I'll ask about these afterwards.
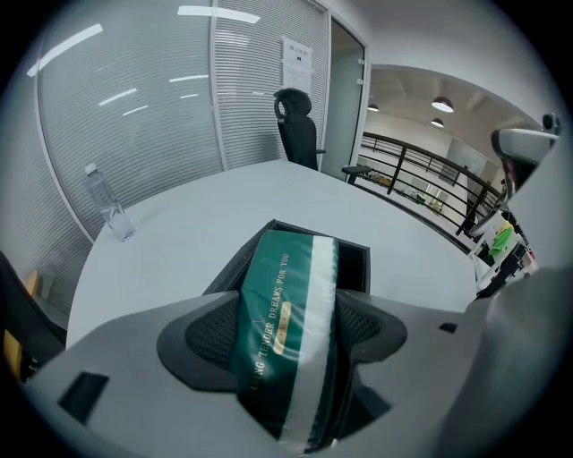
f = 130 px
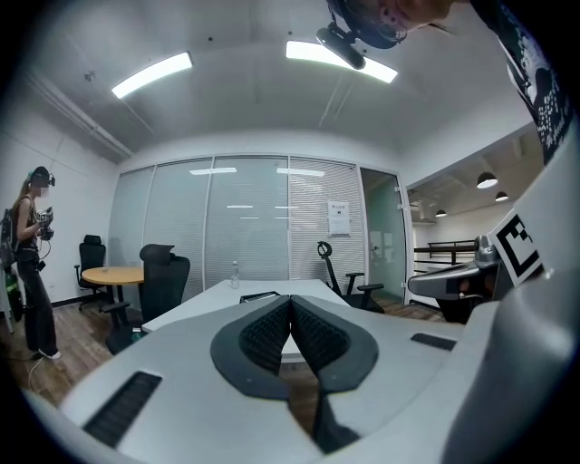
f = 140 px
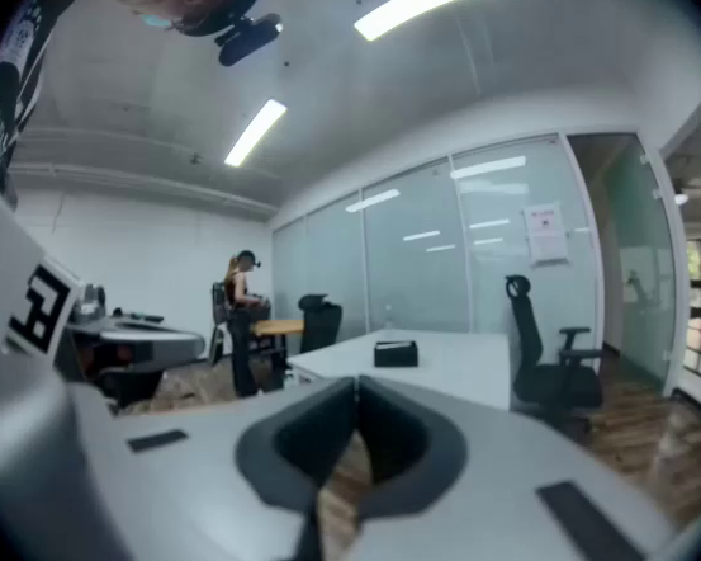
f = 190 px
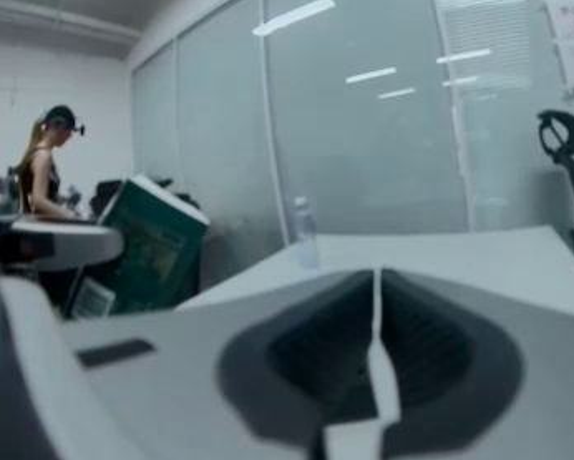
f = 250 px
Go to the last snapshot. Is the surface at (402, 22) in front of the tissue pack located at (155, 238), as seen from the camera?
No.
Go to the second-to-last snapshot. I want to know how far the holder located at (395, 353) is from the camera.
797 millimeters.
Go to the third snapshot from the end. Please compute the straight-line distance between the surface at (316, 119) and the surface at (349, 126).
634 millimeters.
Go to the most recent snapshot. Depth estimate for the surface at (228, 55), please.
1592 millimeters.
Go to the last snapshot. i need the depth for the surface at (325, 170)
1352 millimeters.
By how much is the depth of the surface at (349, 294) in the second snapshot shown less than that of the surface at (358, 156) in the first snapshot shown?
471 millimeters.
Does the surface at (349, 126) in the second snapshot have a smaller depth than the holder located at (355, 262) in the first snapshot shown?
No.
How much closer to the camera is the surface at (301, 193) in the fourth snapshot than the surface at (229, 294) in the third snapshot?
347 millimeters.
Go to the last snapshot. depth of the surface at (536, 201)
738 millimeters.
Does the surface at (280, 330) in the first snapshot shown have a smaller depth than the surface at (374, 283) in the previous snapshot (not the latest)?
Yes.
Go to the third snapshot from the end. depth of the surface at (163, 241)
1525 millimeters.
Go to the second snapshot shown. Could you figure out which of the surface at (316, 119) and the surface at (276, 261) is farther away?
The surface at (316, 119).
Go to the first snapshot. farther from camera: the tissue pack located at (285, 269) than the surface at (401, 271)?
No.
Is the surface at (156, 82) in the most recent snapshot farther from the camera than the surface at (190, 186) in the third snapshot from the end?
Yes.
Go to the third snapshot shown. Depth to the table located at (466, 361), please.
756 millimeters.
